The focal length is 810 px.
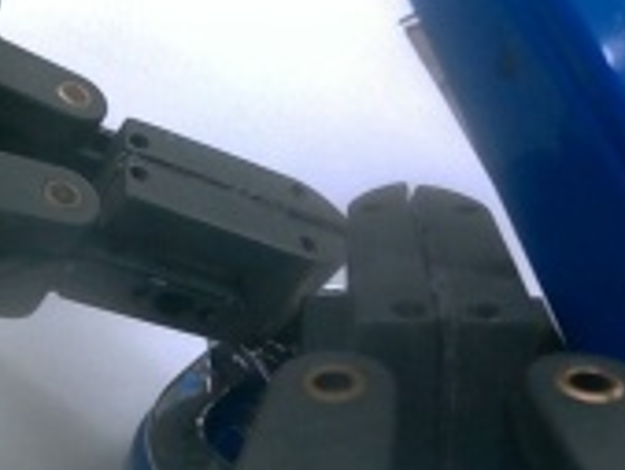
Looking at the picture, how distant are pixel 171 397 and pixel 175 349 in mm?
28

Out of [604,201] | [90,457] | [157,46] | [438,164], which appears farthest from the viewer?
[157,46]

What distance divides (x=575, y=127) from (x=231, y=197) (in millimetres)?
60

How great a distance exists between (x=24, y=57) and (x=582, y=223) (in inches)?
3.31

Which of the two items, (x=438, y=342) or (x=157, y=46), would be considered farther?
(x=157, y=46)

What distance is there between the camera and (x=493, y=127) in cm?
7.3

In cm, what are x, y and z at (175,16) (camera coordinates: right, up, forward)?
(-4.3, 7.0, 25.6)

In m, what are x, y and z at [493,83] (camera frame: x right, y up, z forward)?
(0.016, 0.014, 0.071)

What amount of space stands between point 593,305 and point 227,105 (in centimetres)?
16.6

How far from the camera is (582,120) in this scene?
0.068m

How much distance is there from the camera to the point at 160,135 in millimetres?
119

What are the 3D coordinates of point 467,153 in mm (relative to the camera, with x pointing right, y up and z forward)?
(42, 22, 216)

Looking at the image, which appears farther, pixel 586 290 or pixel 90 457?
pixel 90 457

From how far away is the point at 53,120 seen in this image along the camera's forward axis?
11.4 cm

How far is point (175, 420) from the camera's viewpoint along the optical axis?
0.447 feet

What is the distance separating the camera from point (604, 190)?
0.223 ft

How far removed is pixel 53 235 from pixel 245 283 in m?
0.030

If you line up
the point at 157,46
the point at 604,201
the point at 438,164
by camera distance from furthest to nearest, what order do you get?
1. the point at 157,46
2. the point at 438,164
3. the point at 604,201

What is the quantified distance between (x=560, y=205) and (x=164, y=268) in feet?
0.203

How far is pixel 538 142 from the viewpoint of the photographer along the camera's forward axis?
0.070 m

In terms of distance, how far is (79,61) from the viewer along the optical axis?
23.7 centimetres

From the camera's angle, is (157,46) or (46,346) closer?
(46,346)

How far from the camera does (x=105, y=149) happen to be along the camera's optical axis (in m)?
0.118
